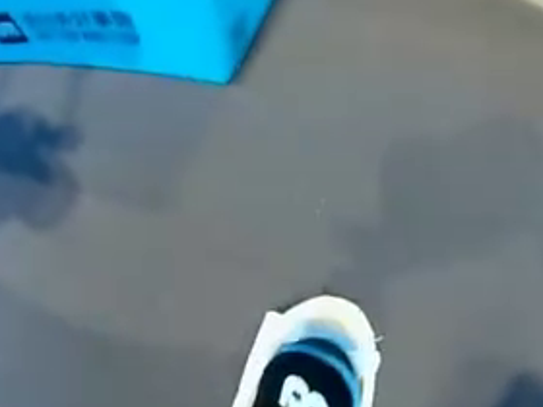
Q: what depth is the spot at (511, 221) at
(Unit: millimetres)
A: 329
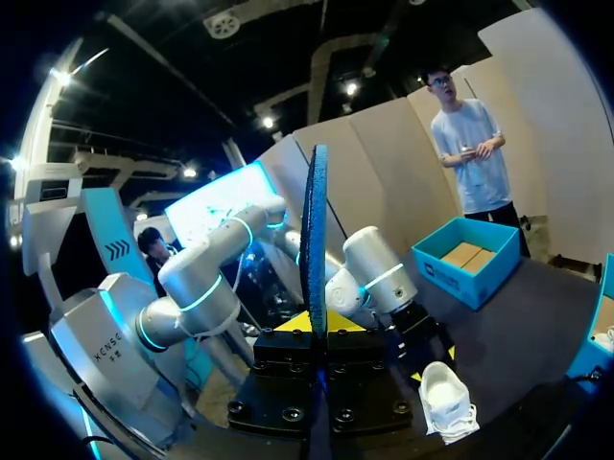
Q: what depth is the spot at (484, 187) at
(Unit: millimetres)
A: 934
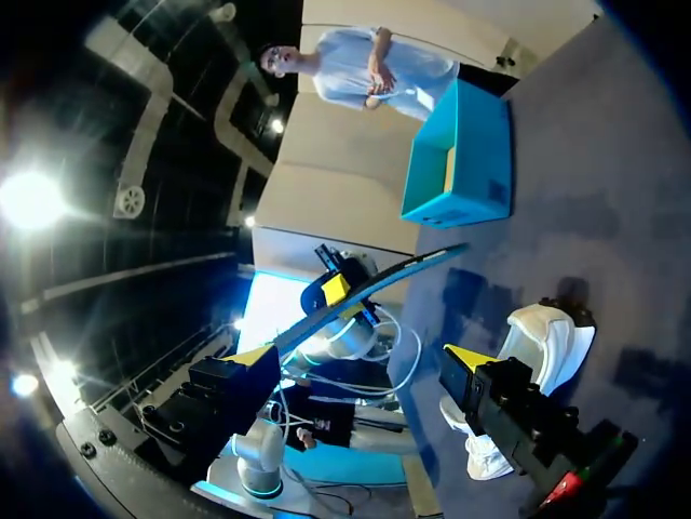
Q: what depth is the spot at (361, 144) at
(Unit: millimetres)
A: 1940
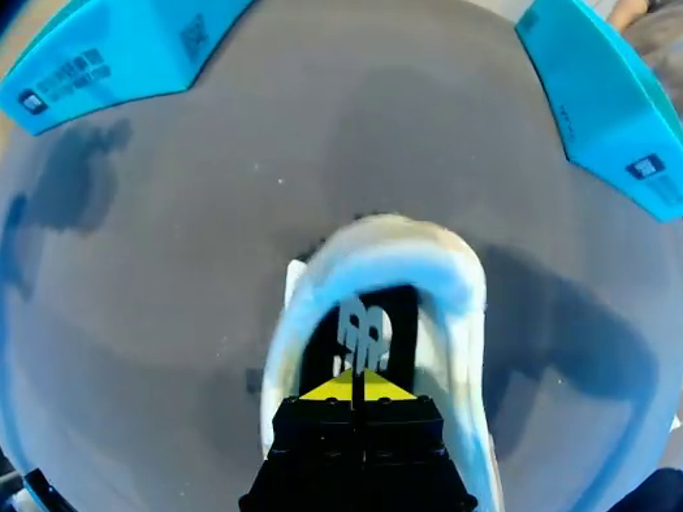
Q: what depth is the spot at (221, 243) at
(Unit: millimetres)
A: 177
